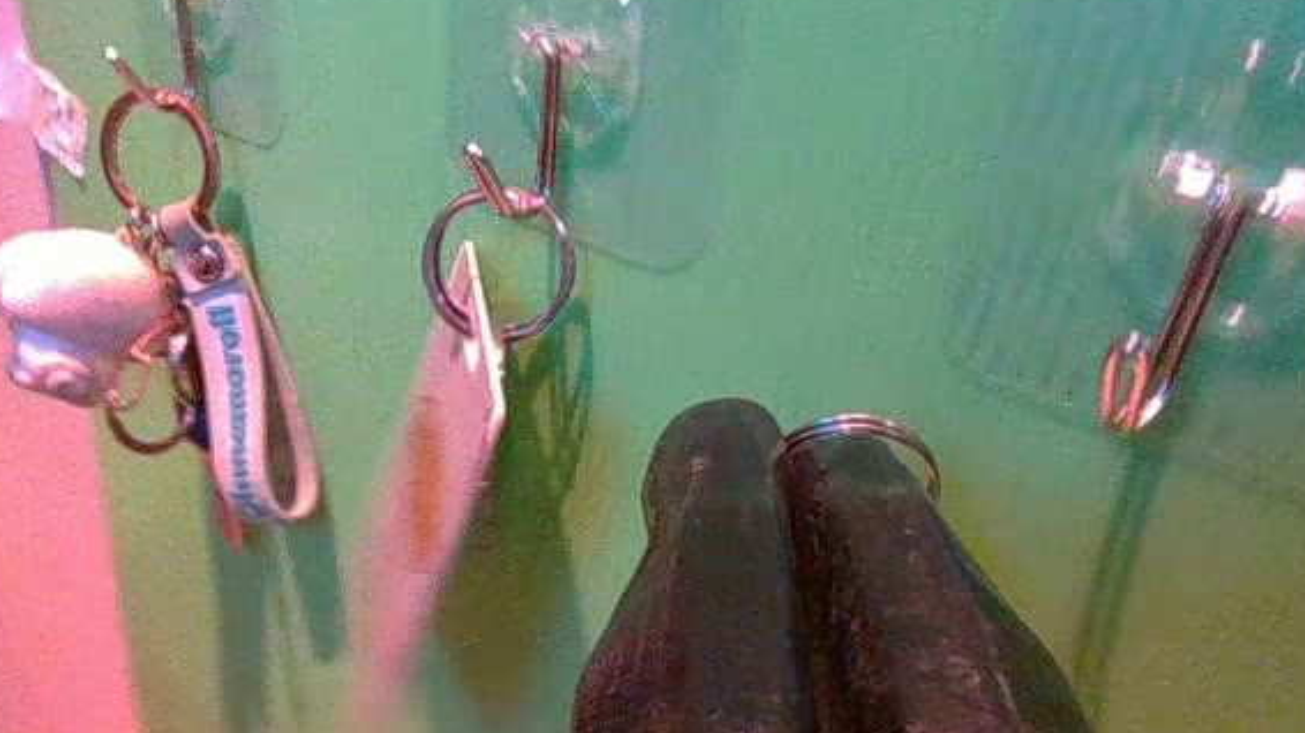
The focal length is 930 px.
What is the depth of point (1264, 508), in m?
0.092
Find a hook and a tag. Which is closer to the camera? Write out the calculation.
Hook: at (1130, 406), depth ~ 9.7 cm
Tag: at (439, 464), depth ~ 16.3 cm
Compare the depths: 9.7 < 16.3
Closer: hook
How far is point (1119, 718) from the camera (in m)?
0.105
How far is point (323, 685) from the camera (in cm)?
22.6
